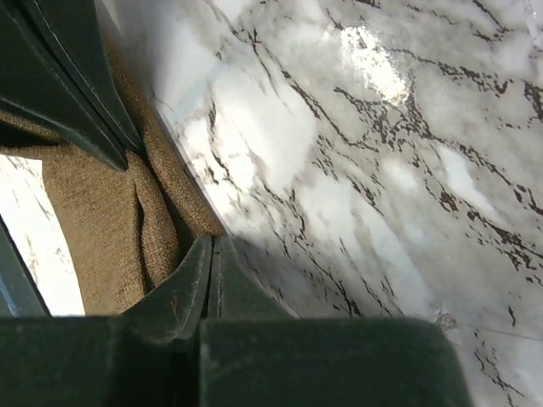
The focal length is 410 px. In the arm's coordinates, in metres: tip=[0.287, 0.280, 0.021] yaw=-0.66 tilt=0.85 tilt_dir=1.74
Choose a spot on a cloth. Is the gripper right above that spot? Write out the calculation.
Cloth: at (129, 223)
Going straight down, the gripper lands at: (225, 240)
Offset right in the image ≈ -0.037 m
Offset up in the image ≈ 0.002 m
Image right, in the arm's axes = (cos(yaw), sin(yaw)) = (cos(-0.66), sin(-0.66)) = (0.790, -0.613)
Image up, in the arm's axes = (-sin(yaw), cos(yaw)) = (0.613, 0.790)
Move = offset right × image right + offset up × image up = -0.037 × (0.790, -0.613) + 0.002 × (0.613, 0.790) = (-0.028, 0.024) m
Target = tip + move = (0.287, 0.280) + (-0.028, 0.024) = (0.259, 0.304) m
Distance to move = √((-0.028)² + 0.024²) = 0.037 m
Lined up (within 0.02 m)? 0.037 ≥ 0.02, so no
